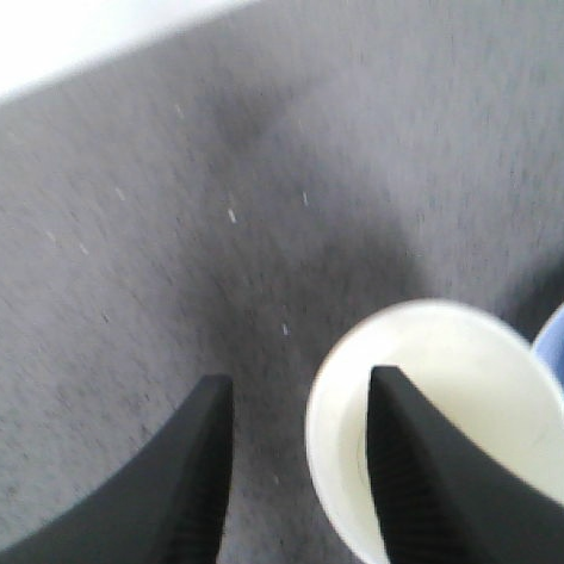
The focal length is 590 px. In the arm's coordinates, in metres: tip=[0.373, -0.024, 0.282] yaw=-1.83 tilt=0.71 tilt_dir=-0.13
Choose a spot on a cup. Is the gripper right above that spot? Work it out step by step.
Cup: at (472, 366)
Spot straight below the gripper: (323, 430)
Offset right in the picture ~ 0.055 m
Offset up in the picture ~ 0.023 m
Picture right, in the arm's axes = (cos(yaw), sin(yaw)) = (cos(-1.83), sin(-1.83)) = (-0.256, -0.967)
Picture up, in the arm's axes = (-sin(yaw), cos(yaw)) = (0.967, -0.256)
Move = offset right * picture right + offset up * picture up = 0.055 * (-0.256, -0.967) + 0.023 * (0.967, -0.256) = (0.008, -0.059) m
Goal = tip + move = (0.373, -0.024) + (0.008, -0.059) = (0.381, -0.083) m
Distance to move = sqrt(0.008**2 + (-0.059)**2) = 0.060 m
Lined up (within 0.02 m)? 0.060 >= 0.02, so no
